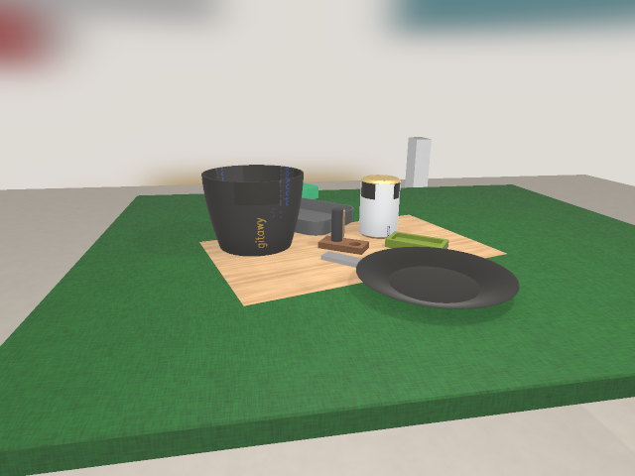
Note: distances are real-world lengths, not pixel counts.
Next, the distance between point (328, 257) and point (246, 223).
around 14 centimetres
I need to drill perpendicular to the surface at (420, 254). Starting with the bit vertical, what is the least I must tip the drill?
around 20 deg
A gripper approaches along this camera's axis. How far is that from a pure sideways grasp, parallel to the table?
around 18 deg
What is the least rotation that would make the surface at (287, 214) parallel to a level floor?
around 80 deg
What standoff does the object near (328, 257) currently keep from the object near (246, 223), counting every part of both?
around 7 centimetres
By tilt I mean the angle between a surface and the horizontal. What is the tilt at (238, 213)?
around 81 deg
